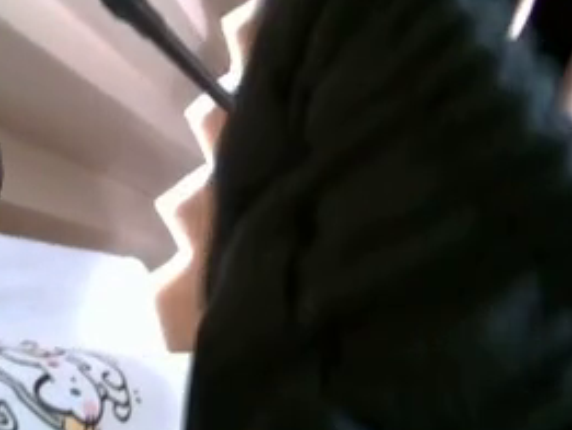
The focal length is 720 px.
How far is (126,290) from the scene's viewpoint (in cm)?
99.4

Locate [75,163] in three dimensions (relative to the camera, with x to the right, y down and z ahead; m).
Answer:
(-0.322, -0.079, 1.052)

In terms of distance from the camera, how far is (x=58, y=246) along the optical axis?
885 millimetres

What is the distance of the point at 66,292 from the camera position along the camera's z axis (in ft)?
2.756

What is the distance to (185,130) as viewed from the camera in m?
1.311

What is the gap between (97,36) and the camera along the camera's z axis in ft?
3.246

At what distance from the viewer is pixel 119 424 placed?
2.209 feet

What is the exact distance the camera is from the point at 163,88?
1200mm

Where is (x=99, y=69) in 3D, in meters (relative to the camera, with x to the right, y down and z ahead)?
(-0.272, -0.212, 1.004)

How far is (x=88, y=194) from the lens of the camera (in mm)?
1075

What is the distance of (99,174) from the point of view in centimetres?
111.5
